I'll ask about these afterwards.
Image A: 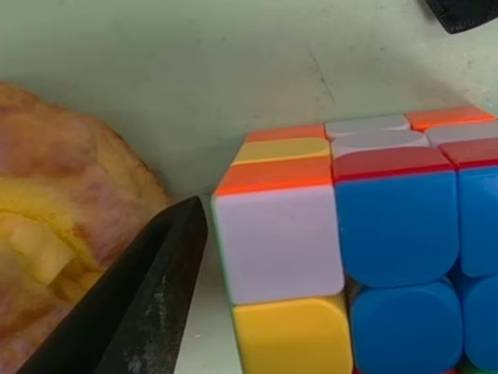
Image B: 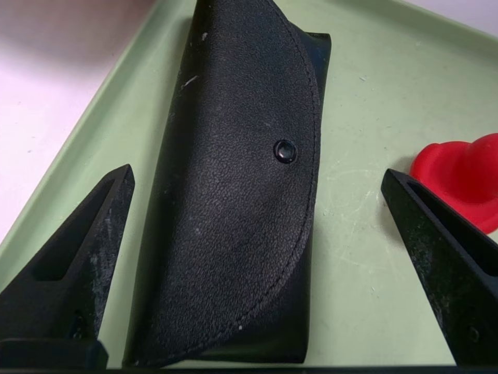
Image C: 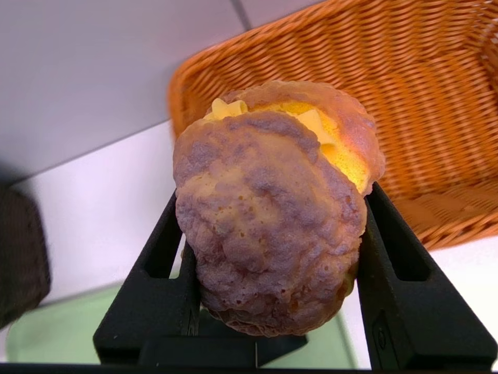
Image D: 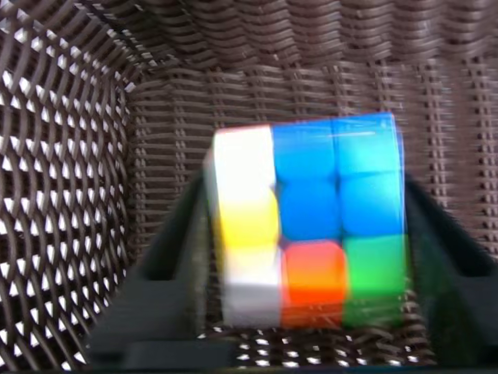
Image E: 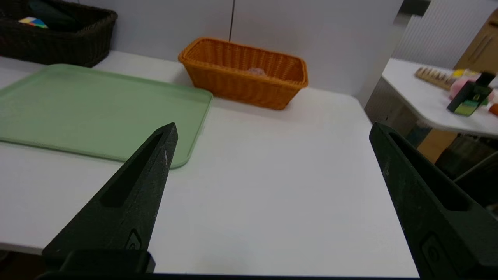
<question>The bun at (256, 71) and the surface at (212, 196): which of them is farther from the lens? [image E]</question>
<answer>the bun at (256, 71)</answer>
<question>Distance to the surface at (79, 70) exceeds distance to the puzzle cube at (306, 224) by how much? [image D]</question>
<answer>5.2 centimetres</answer>
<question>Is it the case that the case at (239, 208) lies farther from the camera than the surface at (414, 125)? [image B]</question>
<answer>no</answer>
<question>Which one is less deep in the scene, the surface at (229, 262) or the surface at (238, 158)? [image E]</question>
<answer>the surface at (229, 262)</answer>
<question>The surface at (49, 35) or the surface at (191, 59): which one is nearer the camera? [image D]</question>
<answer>the surface at (49, 35)</answer>
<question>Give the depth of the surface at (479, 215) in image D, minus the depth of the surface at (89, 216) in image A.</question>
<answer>3.3 centimetres</answer>
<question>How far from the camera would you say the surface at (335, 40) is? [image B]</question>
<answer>19.3 centimetres</answer>
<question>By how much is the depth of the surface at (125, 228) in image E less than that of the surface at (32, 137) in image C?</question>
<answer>28.3 centimetres</answer>
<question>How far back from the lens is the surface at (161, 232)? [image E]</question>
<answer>31.4 centimetres</answer>
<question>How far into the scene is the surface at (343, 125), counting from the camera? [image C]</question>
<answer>10.0 centimetres</answer>
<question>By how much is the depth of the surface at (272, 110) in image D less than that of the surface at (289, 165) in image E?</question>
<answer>28.6 centimetres</answer>
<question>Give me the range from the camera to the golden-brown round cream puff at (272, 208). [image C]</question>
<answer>8.2 centimetres</answer>
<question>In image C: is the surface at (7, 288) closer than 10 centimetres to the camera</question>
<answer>no</answer>
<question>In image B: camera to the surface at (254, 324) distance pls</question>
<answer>12.6 centimetres</answer>
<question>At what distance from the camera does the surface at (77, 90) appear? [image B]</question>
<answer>17.5 centimetres</answer>
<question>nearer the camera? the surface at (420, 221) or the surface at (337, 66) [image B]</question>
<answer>the surface at (420, 221)</answer>
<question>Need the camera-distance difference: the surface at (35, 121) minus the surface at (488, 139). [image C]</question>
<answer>4.5 centimetres</answer>
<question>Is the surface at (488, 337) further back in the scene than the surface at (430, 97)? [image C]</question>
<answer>no</answer>
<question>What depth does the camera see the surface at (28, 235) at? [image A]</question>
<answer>11.1 centimetres</answer>
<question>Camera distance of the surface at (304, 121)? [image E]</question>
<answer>58.5 centimetres</answer>
